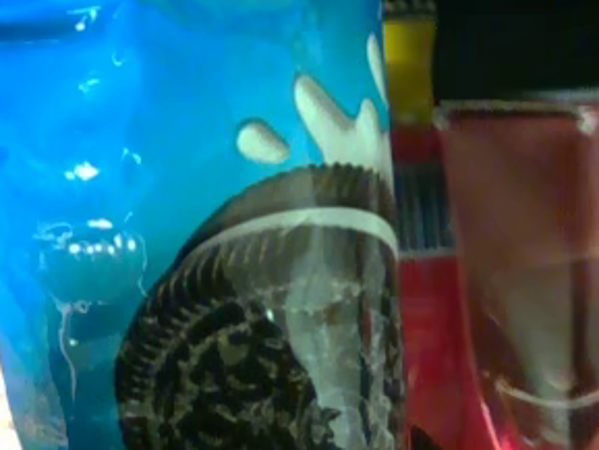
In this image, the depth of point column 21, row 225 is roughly 63 millimeters.
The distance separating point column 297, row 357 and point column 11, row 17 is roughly 43 millimeters.
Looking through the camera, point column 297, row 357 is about 67 millimeters away.
